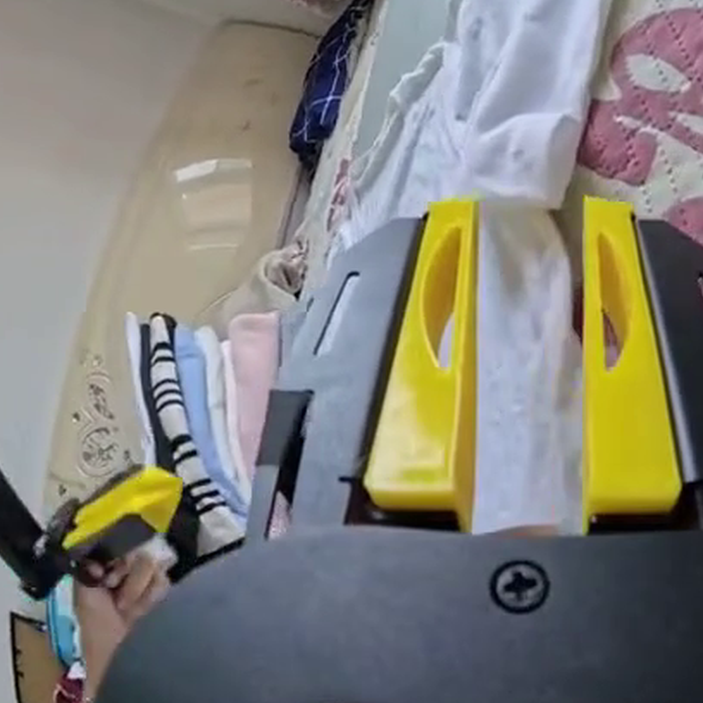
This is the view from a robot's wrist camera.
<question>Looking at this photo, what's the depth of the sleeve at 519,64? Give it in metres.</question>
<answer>around 0.234 m</answer>
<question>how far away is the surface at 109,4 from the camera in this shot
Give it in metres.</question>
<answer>around 2.029 m</answer>
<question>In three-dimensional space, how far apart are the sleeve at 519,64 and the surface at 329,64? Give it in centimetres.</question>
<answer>around 165.2 cm</answer>
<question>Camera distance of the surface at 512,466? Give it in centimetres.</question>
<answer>around 21.3 cm</answer>
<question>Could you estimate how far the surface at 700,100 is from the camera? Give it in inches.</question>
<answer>around 5.3 in</answer>
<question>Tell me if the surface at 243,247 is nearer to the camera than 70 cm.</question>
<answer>no</answer>
